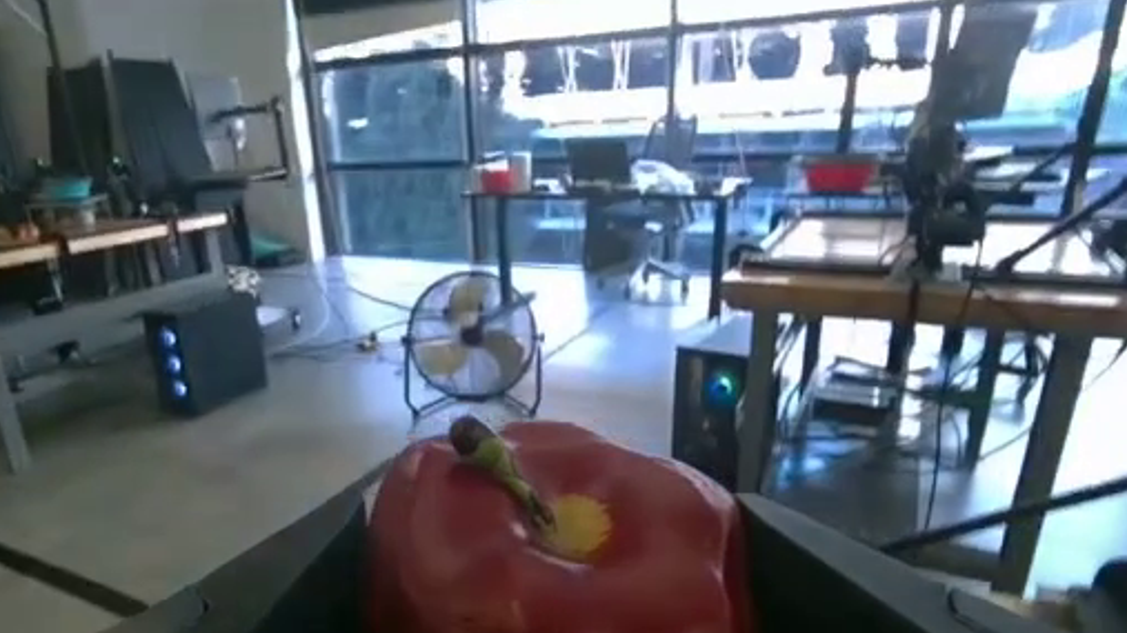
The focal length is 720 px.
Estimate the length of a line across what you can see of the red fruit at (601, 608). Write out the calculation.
Actual size ≈ 4.7 cm
Opposite edges: (365, 608), (747, 608)
Apparent size = 747 - 365 = 382 px
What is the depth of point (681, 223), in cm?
407.5
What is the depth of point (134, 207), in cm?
300.3
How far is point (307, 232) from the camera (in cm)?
499.6
